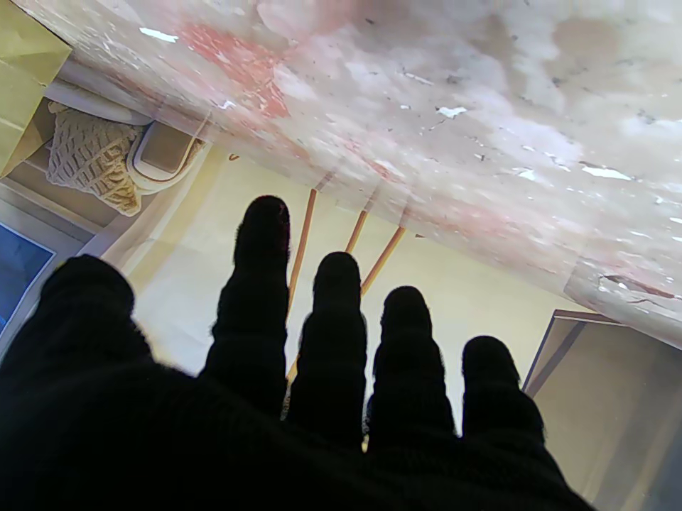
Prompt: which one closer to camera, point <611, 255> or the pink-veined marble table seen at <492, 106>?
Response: I'd say the pink-veined marble table seen at <492, 106>.

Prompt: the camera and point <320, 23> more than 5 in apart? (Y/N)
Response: Y

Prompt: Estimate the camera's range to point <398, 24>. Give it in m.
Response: Looks like 0.149 m.

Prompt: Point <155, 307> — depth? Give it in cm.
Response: Roughly 63.3 cm.

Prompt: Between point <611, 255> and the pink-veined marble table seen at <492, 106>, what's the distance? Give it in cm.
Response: Estimated: 18.0 cm.

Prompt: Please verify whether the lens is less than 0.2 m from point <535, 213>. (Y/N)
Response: N

